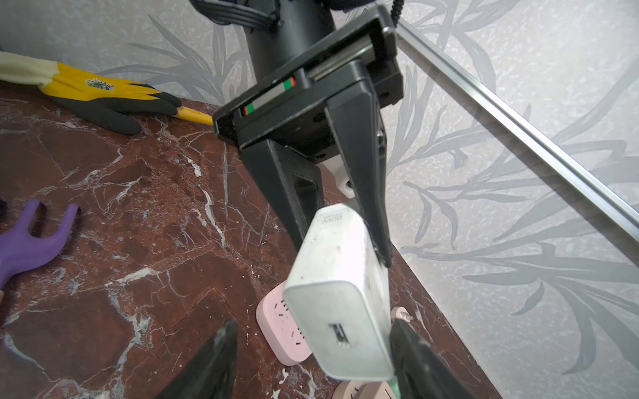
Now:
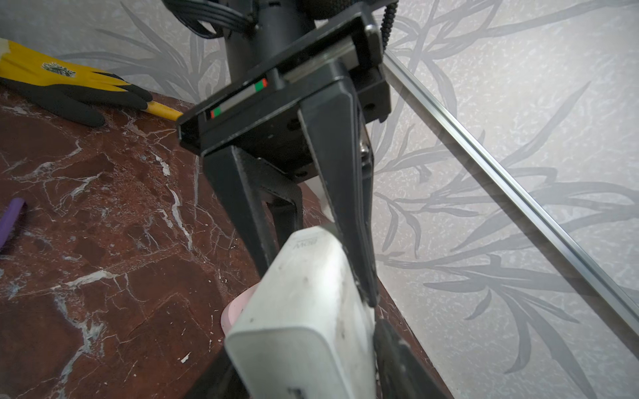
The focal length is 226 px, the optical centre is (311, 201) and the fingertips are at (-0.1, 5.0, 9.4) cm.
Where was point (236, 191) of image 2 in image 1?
[273, 178]
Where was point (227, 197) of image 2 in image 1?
[265, 183]
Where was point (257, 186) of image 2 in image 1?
[288, 172]
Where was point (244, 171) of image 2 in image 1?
[278, 160]
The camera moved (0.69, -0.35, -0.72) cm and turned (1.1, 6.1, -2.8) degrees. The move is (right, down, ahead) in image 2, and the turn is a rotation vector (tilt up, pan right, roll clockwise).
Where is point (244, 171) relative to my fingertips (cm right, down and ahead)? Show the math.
In image 1: (278, 160)
Lens distortion: small
Without the rotation = (278, 160) rotated by (-1.1, -6.1, 2.8) degrees = (255, 161)
Shift in x = 255 - 244 = 11 px
Pixels from centre = 255 - 311 = -56 px
Depth = (focal length * move right - pixels from centre * move ahead) / shift = (226 * 0.69 - (-56) * (-0.72)) / 11 = (155.94 - 40.32) / 11 = 115.62 / 11 = 10.5 cm
Right of the camera = (x - centre x) * depth / focal length = (244 - 311) * 10.5 / 226 = -3.1 cm
Down from the camera = (y - centre y) * depth / focal length = (171 - 201) * 10.5 / 226 = -1.4 cm
Offset = (right, down, depth) - fingertips = (-3.1, -1.4, 10.5) - (-0.1, 5.0, 9.4) = (-3.0, -6.4, 1.1) cm
If I closed now, would that point be between the fingertips? no
